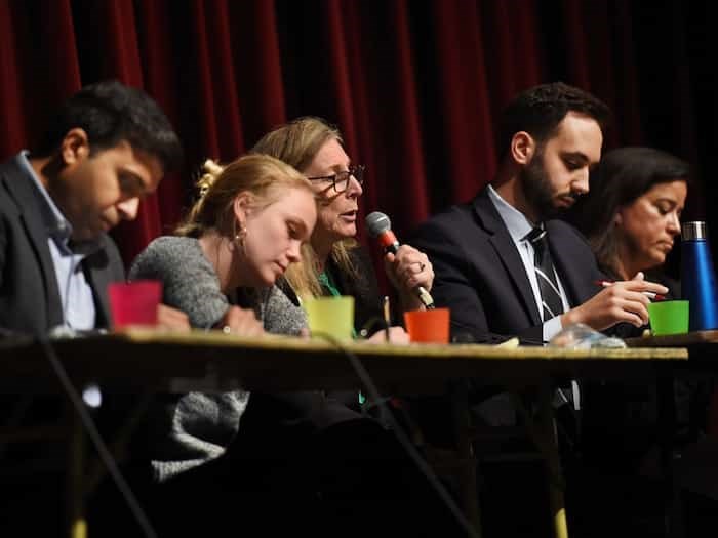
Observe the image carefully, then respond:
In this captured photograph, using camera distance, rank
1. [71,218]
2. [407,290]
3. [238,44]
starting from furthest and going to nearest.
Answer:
[238,44]
[407,290]
[71,218]

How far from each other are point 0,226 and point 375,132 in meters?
4.02

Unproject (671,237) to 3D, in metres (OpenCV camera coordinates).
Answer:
(1.00, -0.10, 7.95)

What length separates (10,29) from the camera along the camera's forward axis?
611cm

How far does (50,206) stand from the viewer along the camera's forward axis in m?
4.20

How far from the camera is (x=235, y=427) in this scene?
4.86 meters

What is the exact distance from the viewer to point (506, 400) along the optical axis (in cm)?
595

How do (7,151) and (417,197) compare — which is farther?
(417,197)

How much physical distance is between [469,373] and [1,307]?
2.60 ft

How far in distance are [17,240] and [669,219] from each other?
4.21 m

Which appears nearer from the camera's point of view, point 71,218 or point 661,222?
point 71,218

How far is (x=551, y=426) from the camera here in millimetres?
4852

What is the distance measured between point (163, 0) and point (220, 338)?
12.8 ft

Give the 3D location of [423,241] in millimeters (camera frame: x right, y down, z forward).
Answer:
(175, -76, 6789)

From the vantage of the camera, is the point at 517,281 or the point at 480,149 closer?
the point at 517,281

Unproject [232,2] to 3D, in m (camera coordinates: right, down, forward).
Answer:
(-0.37, -0.77, 7.18)

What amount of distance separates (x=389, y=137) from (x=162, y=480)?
3.54m

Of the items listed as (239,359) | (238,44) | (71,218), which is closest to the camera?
(239,359)

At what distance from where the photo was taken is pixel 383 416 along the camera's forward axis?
577 centimetres

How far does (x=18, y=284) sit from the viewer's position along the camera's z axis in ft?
13.2

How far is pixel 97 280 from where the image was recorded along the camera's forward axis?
4.49 metres

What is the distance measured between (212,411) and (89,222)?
687 mm

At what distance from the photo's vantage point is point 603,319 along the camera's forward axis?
579cm
